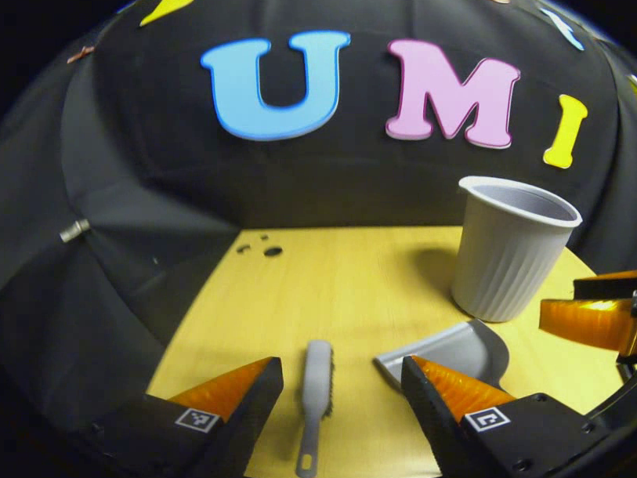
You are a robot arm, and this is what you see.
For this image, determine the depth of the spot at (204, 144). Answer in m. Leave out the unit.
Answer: 0.480
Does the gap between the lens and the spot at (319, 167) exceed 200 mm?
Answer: Yes
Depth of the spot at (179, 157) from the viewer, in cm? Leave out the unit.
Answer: 49.4
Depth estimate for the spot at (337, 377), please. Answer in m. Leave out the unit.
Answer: 0.295
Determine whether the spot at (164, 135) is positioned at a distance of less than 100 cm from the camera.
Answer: Yes
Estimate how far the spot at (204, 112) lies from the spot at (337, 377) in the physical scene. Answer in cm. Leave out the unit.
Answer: 59.9
